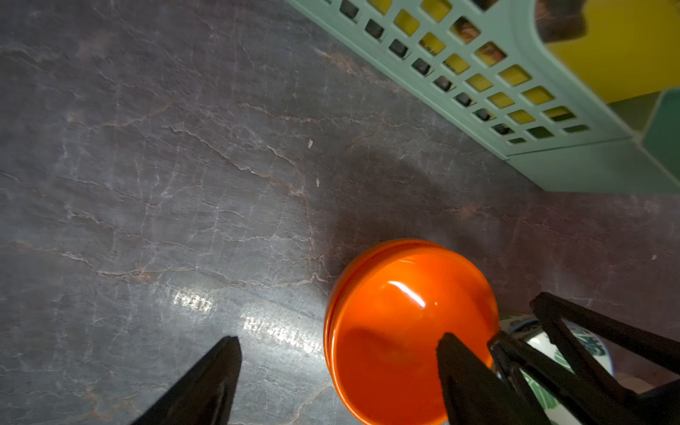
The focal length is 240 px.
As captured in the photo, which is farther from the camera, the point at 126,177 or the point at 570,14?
the point at 126,177

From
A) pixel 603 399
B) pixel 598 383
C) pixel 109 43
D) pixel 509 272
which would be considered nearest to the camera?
pixel 603 399

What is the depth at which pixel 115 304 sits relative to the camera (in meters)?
0.17

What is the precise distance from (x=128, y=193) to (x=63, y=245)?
5.1 centimetres

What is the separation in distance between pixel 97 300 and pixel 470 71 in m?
0.29

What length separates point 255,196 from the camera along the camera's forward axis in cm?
18.3

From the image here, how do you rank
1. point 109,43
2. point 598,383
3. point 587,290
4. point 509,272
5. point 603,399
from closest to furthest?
point 603,399
point 598,383
point 109,43
point 509,272
point 587,290

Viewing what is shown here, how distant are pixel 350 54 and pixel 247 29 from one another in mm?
77

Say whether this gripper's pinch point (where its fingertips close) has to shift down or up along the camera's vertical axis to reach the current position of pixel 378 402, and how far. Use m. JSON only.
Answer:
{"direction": "down", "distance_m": 0.066}

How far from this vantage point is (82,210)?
0.526ft

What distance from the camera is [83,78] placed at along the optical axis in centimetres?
15.4

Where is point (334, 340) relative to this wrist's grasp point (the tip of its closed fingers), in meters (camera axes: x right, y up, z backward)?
(-0.002, -0.017, -0.037)

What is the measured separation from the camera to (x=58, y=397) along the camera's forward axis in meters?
0.17

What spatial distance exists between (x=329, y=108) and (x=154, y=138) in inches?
4.96

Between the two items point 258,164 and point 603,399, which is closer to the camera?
point 603,399

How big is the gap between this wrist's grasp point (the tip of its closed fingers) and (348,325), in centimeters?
7.6

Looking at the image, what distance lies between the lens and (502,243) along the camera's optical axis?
9.32 inches

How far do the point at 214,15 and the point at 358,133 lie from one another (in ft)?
0.42

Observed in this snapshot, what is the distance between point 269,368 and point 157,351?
84 mm

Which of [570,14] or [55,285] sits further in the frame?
[55,285]

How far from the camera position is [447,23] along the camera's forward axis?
0.13m

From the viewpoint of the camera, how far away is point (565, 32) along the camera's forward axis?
126 mm

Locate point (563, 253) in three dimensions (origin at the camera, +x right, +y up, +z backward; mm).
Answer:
(241, -43, -255)

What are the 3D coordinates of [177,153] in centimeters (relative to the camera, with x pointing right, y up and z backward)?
(-11.4, 3.8, -16.9)

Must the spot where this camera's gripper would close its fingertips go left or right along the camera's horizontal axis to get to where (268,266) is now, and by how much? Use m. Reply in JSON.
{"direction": "left", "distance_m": 0.055}

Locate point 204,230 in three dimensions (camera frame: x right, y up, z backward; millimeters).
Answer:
(-99, -14, -178)

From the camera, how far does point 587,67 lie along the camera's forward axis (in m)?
0.14
